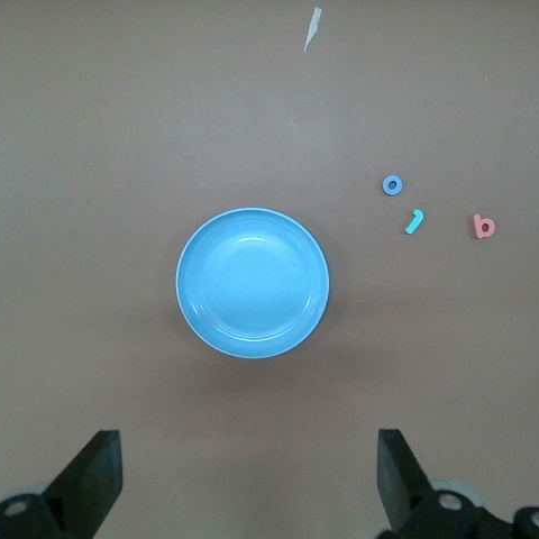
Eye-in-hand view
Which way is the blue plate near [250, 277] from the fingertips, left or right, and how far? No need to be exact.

1 inch to the left

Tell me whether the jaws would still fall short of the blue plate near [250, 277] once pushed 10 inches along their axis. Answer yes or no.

Yes

